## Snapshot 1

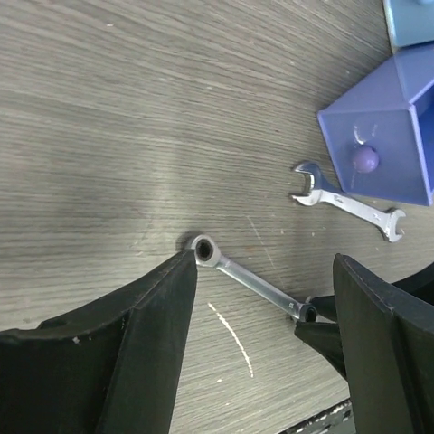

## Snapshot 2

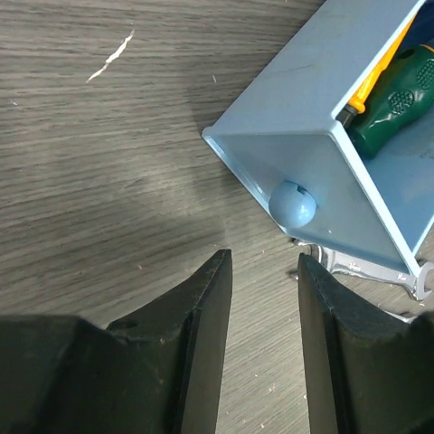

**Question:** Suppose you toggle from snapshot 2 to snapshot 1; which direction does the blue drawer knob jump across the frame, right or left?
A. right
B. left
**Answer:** A. right

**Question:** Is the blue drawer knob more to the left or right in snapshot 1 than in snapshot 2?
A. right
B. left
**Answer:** A. right

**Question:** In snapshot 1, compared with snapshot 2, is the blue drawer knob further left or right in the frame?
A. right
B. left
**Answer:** A. right

